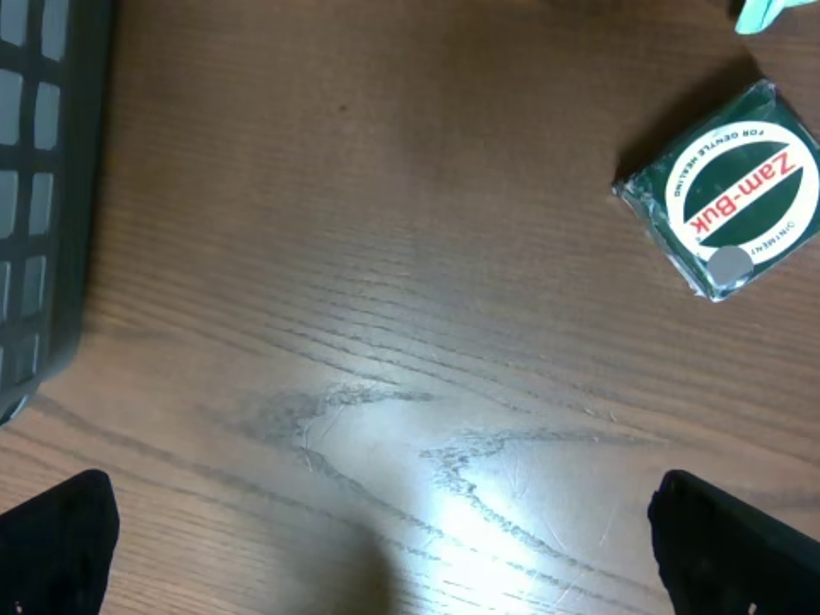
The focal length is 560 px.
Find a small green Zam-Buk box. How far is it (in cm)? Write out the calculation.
Position in the image: (743, 190)
Opposite edges: (690, 131), (783, 258)
Size in pixels = √((783 - 690)² + (258 - 131)²) = 157 px
Actual size ≈ 6.2 cm
Depth = focal length × actual size / size in pixels = 560 × 6.2 / 157 = 22.1 cm
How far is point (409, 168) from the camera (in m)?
0.259
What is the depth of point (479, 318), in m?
0.265
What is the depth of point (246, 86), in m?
0.266
